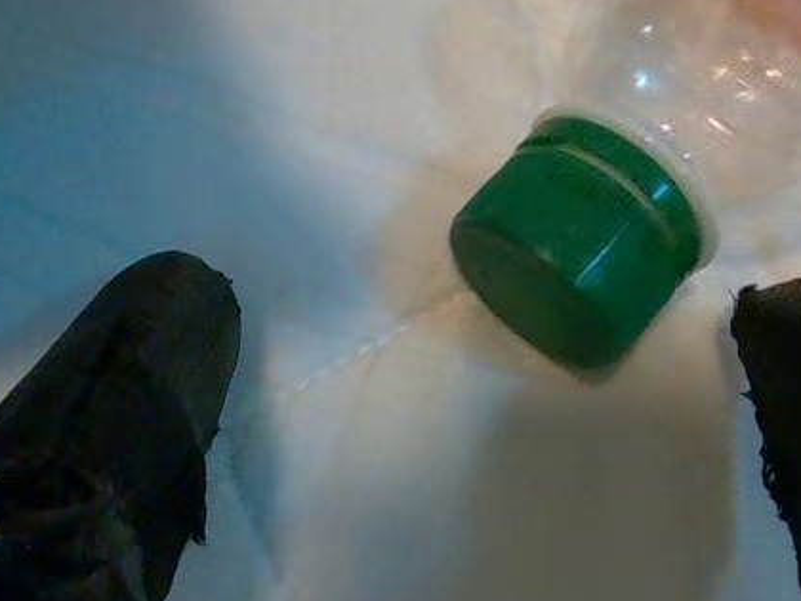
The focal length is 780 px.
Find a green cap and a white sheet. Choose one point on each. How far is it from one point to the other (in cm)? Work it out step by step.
Green cap: pixel (580, 239), depth ≈ 9.9 cm
White sheet: pixel (140, 58), depth ≈ 13.4 cm
Gap in the image plane ≈ 7.6 cm
Depth gap = 13.4 − 9.9 = 3.5 cm
Straight-line distance = √(gap in the image plane² + depth gap²) = √(7.6² + 3.5²) = 8.4 cm
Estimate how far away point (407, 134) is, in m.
0.13
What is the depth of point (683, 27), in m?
0.13
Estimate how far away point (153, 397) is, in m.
0.07
